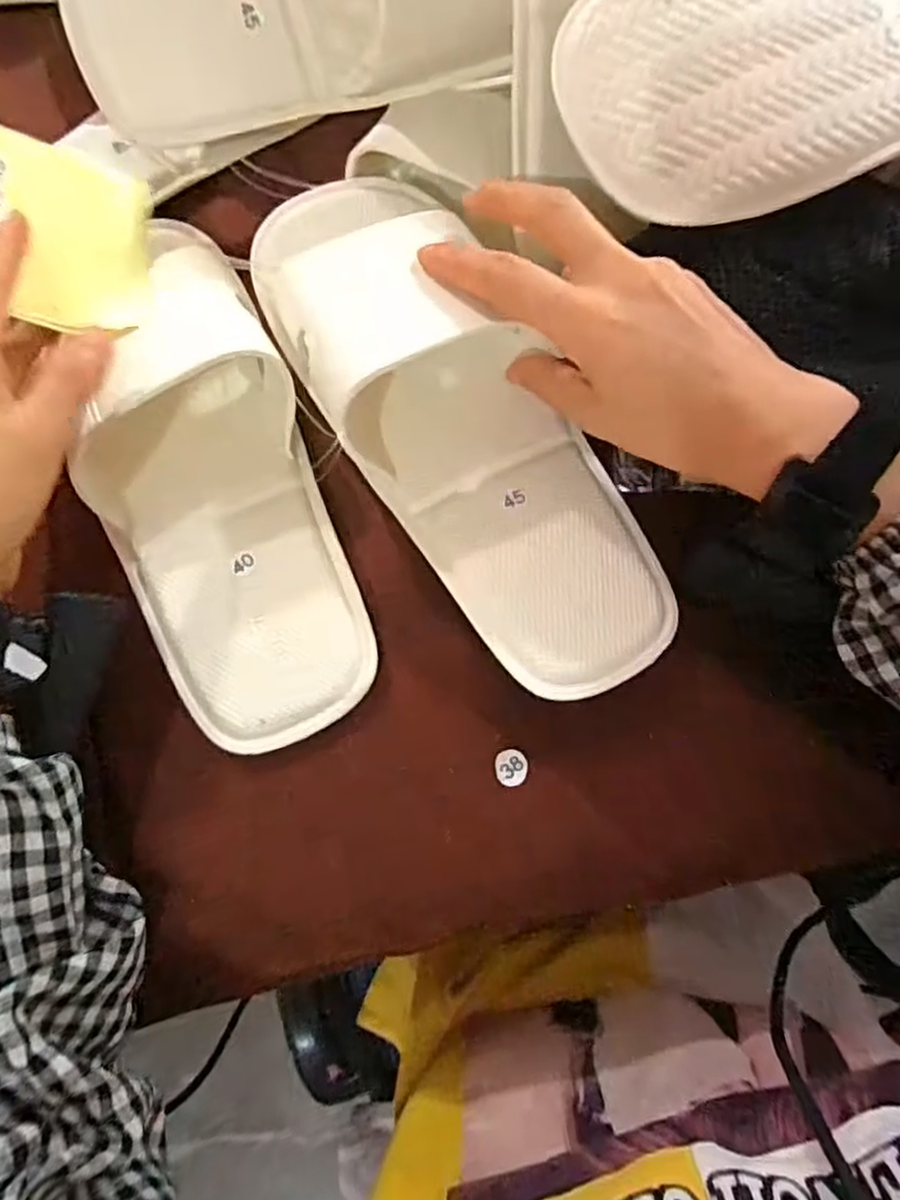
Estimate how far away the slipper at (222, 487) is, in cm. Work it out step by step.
Edges: (151, 231), (373, 680)
True size across the view: about 23.2 cm
Size in the image = sqrt((373 - 151)^2 + (680 - 231)^2) = 501 px
Focal length: about 720 px
Depth = focal length * true size / size in the image = 720 * 23.2 / 501 = 33.3 cm
